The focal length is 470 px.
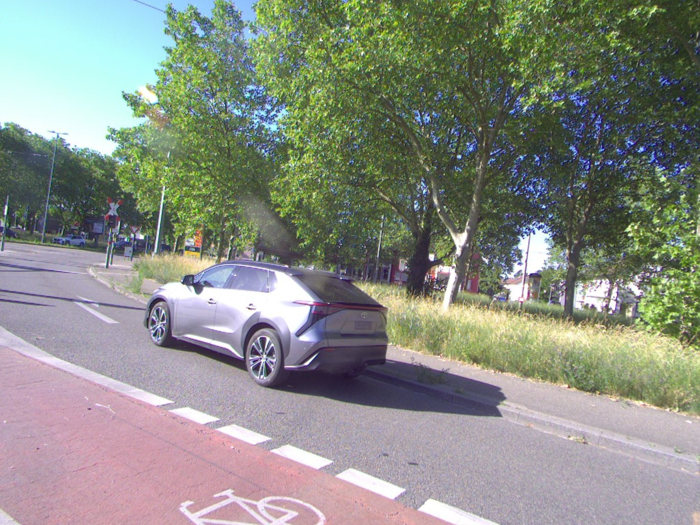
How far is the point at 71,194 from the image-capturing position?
7978 centimetres

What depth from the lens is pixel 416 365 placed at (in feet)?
24.8

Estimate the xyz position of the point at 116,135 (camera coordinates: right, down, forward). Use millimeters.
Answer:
(-11242, -5887, 23521)

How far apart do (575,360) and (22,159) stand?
269 ft

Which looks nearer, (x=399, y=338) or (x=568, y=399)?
(x=399, y=338)

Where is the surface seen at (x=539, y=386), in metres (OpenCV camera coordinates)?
(3.28, 2.05, 7.90)

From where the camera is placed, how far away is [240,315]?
664cm

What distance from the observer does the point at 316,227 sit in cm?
2863

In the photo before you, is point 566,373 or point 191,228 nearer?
point 566,373

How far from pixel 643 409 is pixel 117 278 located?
21.0 metres

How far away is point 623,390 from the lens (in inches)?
294

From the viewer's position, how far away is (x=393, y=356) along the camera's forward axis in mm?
6373

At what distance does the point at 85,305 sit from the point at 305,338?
904cm

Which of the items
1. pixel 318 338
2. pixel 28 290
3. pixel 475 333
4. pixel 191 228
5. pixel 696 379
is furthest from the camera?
pixel 191 228

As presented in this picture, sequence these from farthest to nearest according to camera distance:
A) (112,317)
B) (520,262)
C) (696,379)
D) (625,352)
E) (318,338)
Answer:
1. (520,262)
2. (112,317)
3. (625,352)
4. (696,379)
5. (318,338)

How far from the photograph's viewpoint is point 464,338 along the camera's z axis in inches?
358

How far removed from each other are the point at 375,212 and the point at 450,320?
90.4ft

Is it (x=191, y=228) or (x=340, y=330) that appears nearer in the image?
(x=340, y=330)

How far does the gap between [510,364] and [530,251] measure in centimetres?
3819

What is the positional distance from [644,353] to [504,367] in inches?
111

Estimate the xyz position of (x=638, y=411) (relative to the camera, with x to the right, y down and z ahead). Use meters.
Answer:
(4.31, 2.14, 6.77)

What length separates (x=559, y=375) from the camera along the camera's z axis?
322 inches

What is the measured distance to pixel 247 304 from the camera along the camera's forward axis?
6619 mm
